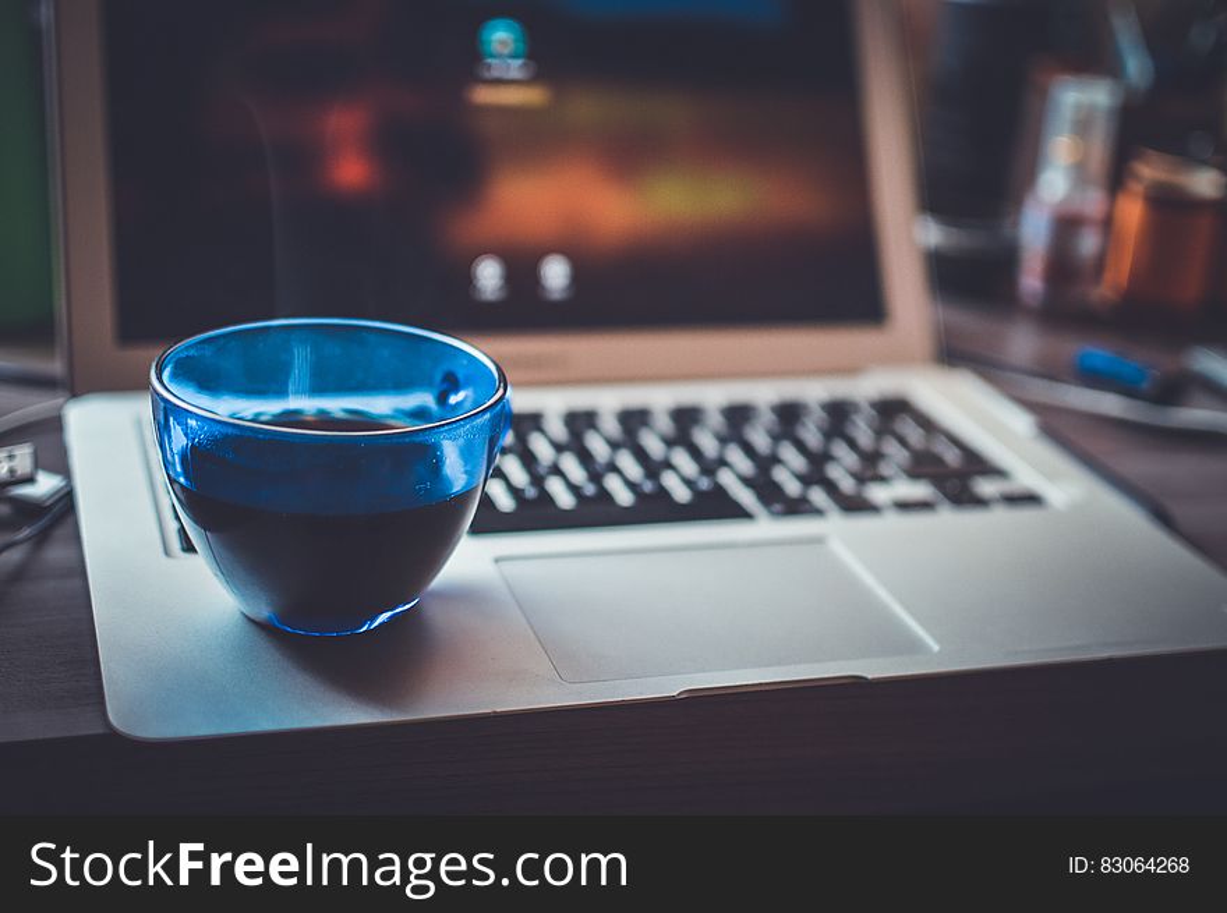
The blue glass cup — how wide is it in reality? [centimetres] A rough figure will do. 9
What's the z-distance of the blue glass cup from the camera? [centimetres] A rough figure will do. 50
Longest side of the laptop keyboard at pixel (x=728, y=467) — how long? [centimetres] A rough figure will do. 28
